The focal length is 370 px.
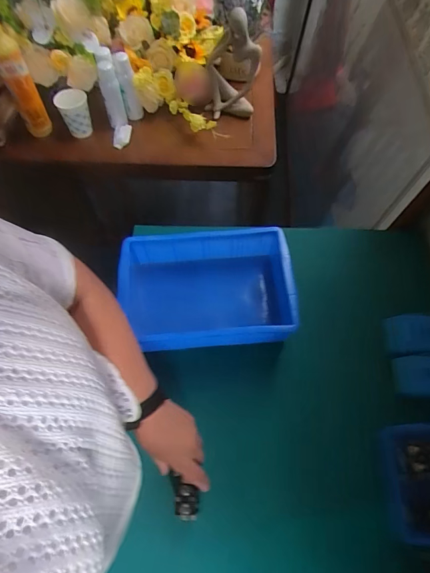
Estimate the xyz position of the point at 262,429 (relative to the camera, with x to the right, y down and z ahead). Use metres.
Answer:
(0.075, 0.226, 0.584)

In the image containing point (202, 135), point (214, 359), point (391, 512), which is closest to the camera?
point (391, 512)

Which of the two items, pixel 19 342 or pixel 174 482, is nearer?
pixel 19 342

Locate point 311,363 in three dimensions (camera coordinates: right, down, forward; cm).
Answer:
(16.4, 13.1, 62.8)

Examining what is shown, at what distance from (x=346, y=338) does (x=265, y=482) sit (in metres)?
0.272

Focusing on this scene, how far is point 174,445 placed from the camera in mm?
476

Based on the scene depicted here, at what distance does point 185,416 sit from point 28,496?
0.281m

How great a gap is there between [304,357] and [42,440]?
1.510 feet

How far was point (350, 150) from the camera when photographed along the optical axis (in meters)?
1.641

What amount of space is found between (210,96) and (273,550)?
1019 mm

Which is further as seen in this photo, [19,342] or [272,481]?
[272,481]

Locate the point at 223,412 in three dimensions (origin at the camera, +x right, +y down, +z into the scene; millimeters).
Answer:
(13, 204, 600)

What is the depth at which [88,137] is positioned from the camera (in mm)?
1015

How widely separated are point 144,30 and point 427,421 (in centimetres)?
110.6

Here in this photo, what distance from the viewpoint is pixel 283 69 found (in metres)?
2.316

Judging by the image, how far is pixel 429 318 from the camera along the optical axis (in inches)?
24.87

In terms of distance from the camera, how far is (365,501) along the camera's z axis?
51.5 centimetres

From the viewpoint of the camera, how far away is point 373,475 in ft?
1.738

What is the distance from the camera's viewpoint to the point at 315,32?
7.083ft

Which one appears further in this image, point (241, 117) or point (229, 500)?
point (241, 117)

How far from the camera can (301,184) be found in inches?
73.33

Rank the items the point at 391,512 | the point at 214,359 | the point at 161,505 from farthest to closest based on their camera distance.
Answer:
the point at 214,359, the point at 161,505, the point at 391,512

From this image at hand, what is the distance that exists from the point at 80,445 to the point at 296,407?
387 mm
